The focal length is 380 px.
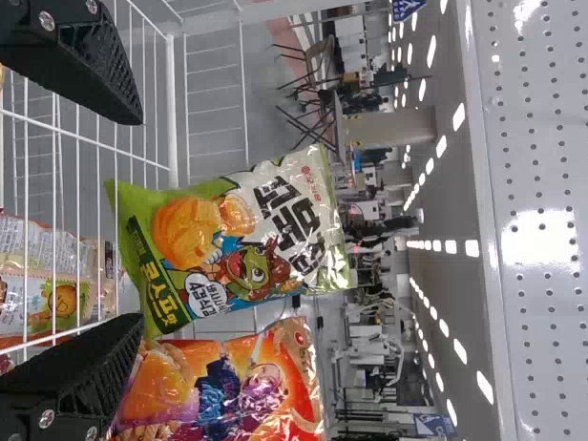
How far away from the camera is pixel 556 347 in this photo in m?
0.355

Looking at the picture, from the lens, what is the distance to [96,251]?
18.97 inches

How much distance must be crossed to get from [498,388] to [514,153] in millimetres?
230

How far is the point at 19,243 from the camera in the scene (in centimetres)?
40.3

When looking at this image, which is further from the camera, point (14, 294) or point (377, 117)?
point (377, 117)

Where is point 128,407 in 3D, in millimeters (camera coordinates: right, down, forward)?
(-143, 162, 324)

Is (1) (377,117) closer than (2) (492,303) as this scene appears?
No

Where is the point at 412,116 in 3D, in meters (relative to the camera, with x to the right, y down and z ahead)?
(1.892, -1.654, 5.962)

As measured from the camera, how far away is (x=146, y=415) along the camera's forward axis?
32.3 cm

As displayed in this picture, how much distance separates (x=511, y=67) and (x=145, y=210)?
390 mm

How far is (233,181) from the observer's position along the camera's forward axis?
38.5 cm

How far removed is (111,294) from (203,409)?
22.9 cm

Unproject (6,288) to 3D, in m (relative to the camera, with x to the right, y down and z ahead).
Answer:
(-0.299, 0.071, 0.387)

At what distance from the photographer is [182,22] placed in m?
0.461

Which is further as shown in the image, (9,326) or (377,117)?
(377,117)

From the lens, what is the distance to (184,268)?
36.0 cm

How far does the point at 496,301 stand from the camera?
0.367m

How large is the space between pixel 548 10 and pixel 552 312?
29.8 centimetres

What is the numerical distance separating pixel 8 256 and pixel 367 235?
4.196 metres

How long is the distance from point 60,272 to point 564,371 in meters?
0.537

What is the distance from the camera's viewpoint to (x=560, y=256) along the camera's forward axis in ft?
1.185
